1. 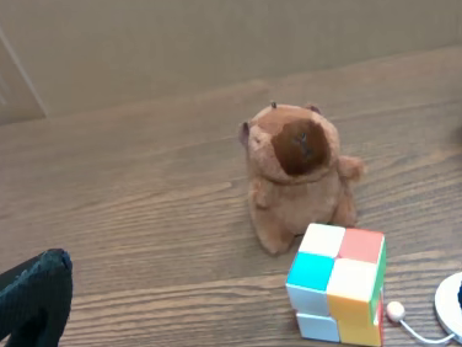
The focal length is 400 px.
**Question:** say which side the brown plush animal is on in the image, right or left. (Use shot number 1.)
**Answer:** right

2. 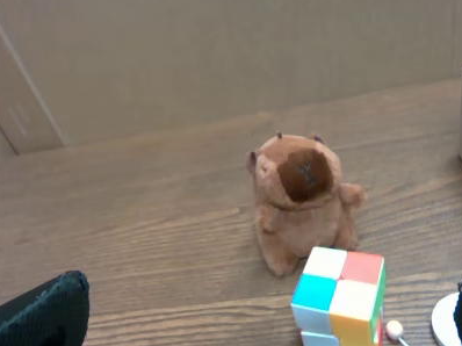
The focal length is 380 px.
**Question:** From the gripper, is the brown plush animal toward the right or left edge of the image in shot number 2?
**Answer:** right

